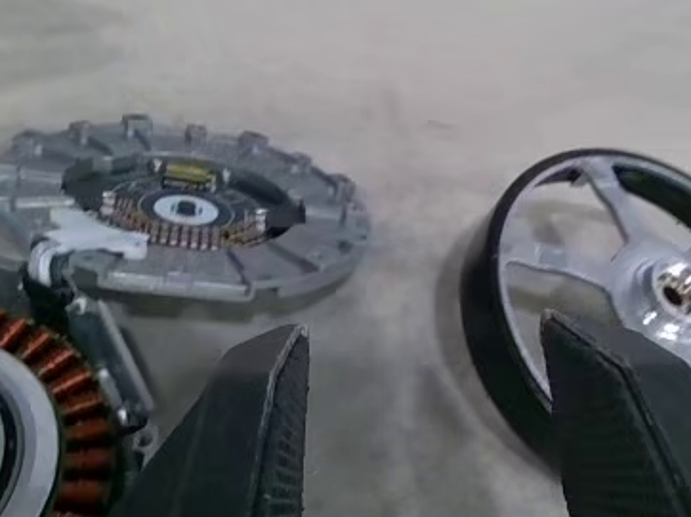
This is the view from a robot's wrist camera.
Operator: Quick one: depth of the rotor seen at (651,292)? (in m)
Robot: That's 0.153 metres.
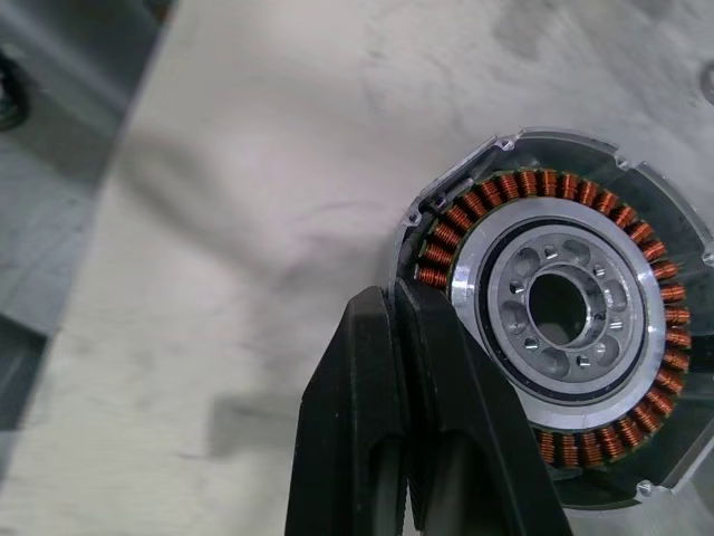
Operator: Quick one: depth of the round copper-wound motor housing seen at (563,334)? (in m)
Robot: That's 0.114 metres.
